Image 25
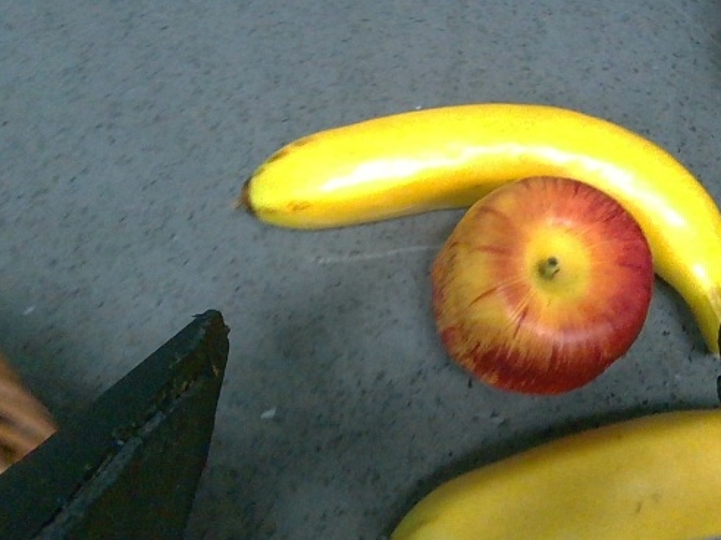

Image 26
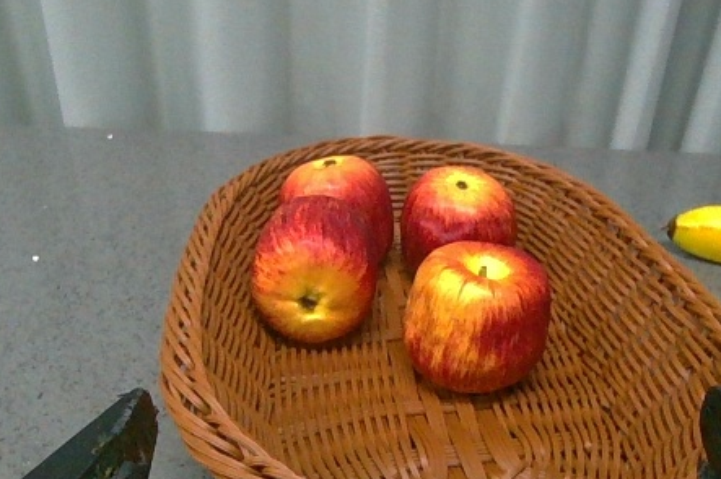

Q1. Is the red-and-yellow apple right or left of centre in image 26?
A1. right

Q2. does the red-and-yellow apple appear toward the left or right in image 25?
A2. right

